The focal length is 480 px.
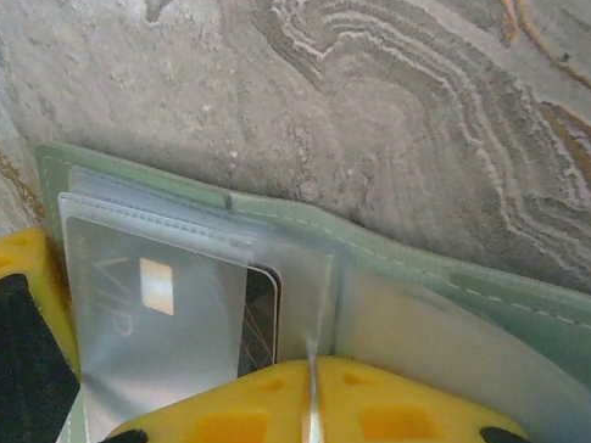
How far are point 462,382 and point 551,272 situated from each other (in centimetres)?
2.4

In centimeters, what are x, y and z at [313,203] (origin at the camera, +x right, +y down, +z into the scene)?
(0.3, -0.3, 8.8)

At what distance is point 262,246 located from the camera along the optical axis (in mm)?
93

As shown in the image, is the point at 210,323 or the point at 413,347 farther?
the point at 210,323

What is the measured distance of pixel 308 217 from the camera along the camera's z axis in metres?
0.09

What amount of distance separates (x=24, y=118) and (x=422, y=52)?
0.11 m

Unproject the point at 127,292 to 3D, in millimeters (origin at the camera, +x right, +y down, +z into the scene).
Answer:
(-40, 17, 115)

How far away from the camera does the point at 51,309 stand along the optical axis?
0.354 feet

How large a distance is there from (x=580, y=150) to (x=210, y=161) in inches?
2.61

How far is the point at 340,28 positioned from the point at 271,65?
0.049 feet

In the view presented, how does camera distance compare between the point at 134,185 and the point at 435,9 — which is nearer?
the point at 435,9

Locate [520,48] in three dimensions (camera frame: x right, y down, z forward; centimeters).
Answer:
(3.2, -2.4, 6.4)

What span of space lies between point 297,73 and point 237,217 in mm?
31

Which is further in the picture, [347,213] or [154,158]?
[154,158]

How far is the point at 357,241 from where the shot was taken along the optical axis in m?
0.08

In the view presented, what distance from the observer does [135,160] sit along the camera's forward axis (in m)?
0.11

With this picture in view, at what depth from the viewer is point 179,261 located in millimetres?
104

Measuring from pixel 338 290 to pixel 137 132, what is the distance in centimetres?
5.7

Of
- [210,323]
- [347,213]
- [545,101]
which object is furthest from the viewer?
[210,323]

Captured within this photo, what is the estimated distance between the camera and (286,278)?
92 millimetres

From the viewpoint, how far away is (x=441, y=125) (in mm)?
73

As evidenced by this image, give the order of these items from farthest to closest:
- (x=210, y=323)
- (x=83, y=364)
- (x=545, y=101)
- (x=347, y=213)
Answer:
(x=83, y=364) → (x=210, y=323) → (x=347, y=213) → (x=545, y=101)

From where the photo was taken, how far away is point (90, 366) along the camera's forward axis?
0.13 meters
